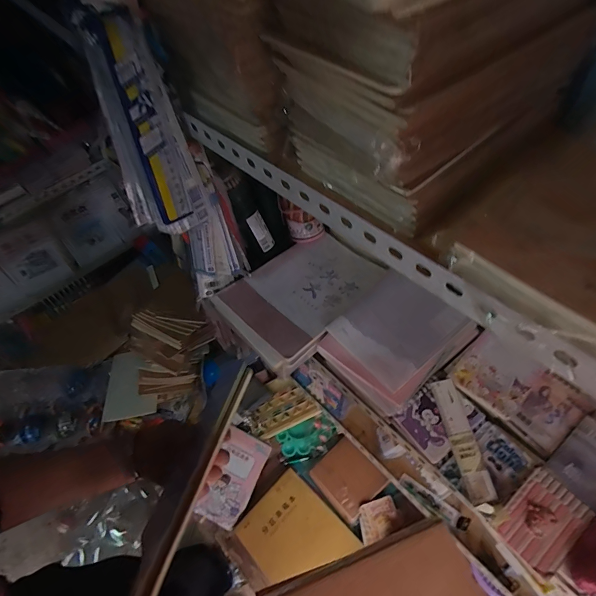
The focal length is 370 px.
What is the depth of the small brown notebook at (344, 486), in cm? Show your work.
Edges: (326, 453), (371, 500)
Actual span ≈ 15.5 cm
Span in pixels = √((371 − 326)² + (500 − 453)²) = 65 px
Distance from the camera = focal length × actual span / span in pixels = 370 × 15.5 / 65 = 88.2 cm
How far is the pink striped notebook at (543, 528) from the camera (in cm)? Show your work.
Edges: (569, 491), (516, 552)
Actual span ≈ 10.1 cm
Span in pixels = √((569 − 516)² + (552 − 491)²) = 81 px
Distance from the camera = focal length × actual span / span in pixels = 370 × 10.1 / 81 = 46.1 cm
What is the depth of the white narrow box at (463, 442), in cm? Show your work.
Edges: (440, 381), (485, 503)
Actual span ≈ 18.0 cm
Span in pixels = √((485 − 440)² + (503 − 381)²) = 130 px
Distance from the camera = focal length × actual span / span in pixels = 370 × 18.0 / 130 = 51.2 cm
